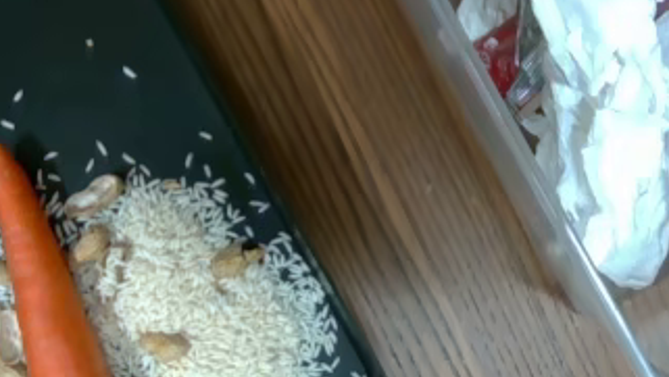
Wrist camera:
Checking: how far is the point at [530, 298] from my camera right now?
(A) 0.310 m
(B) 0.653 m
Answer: A
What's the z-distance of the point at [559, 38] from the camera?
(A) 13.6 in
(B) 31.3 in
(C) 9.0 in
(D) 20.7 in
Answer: C
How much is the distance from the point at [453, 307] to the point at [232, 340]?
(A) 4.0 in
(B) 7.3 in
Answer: A
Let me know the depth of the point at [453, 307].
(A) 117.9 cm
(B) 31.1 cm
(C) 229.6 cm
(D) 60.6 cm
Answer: B
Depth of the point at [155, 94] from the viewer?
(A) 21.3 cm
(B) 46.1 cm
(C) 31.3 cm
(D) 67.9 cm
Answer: C
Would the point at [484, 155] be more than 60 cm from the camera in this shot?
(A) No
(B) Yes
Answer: A
